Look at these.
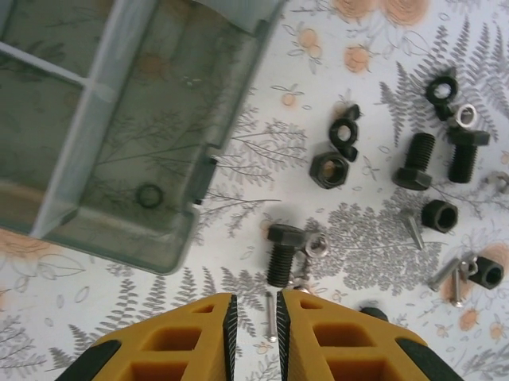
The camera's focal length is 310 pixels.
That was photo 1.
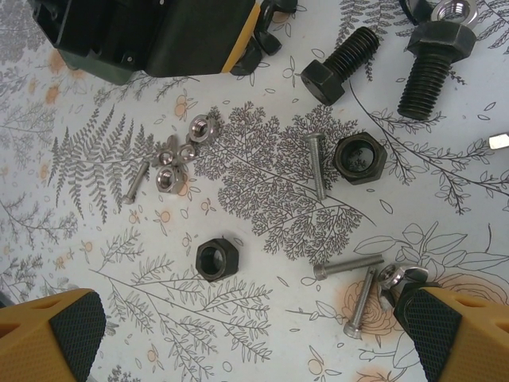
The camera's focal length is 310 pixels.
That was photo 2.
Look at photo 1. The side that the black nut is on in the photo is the right.
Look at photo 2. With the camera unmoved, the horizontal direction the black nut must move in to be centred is left.
